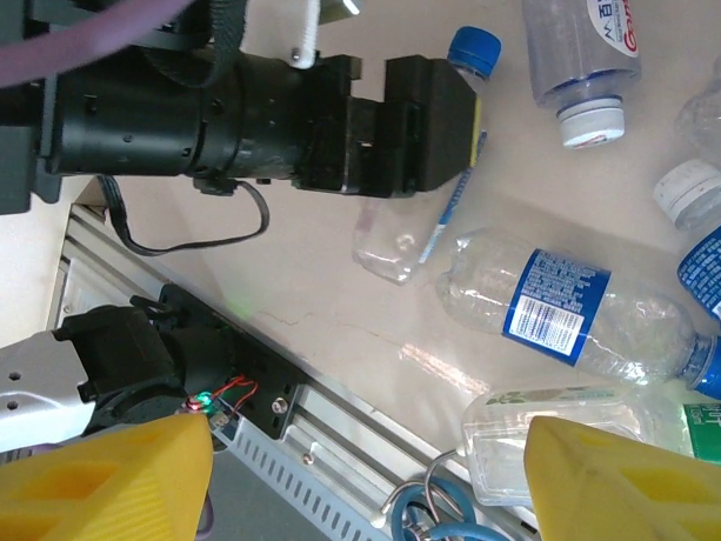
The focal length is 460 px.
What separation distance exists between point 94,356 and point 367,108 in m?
0.253

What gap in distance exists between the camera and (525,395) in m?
0.273

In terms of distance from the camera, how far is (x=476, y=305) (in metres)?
0.263

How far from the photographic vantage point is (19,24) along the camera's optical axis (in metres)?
0.121

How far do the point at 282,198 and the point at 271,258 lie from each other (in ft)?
0.179

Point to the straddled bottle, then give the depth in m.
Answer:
(416,231), 0.340 m

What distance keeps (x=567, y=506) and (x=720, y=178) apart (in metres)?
0.221

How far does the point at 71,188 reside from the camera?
58.1 cm

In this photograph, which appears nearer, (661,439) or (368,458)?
(661,439)

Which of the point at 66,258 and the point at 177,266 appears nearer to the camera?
the point at 177,266

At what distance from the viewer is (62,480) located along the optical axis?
0.071 meters

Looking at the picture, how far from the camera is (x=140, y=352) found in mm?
333

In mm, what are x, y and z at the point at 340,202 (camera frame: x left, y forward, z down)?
(16, 375, -55)

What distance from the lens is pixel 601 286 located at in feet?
0.767

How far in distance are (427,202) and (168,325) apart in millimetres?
290

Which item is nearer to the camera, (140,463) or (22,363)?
(140,463)

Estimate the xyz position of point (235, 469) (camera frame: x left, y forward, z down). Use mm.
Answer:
(122, 449, 195)

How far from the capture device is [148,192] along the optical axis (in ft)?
1.669
